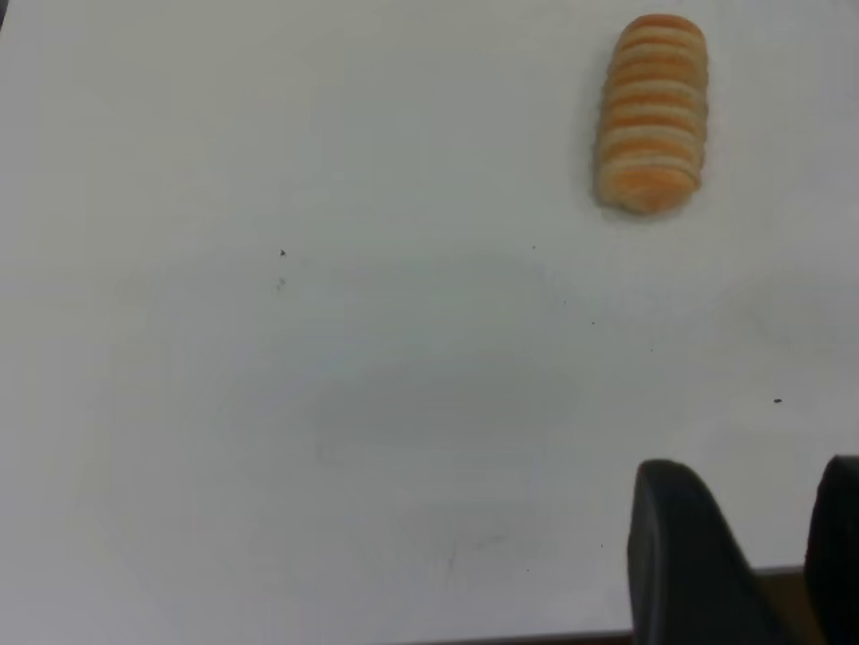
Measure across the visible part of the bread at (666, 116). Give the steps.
Actual size ~ 6.4 cm
Endpoints: (600, 108), (706, 121)
Apparent size = sqrt((706 - 600)**2 + (121 - 108)**2) = 107 px
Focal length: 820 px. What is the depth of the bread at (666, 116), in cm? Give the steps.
Depth = focal length * actual size / apparent size = 820 * 6.4 / 107 = 49.0 cm
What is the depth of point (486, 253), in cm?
50.2
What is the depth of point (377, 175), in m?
0.531
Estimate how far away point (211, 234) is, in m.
0.514
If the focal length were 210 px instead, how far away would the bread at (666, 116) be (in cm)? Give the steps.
Depth = focal length * actual size / apparent size = 210 * 6.4 / 107 = 12.6 cm
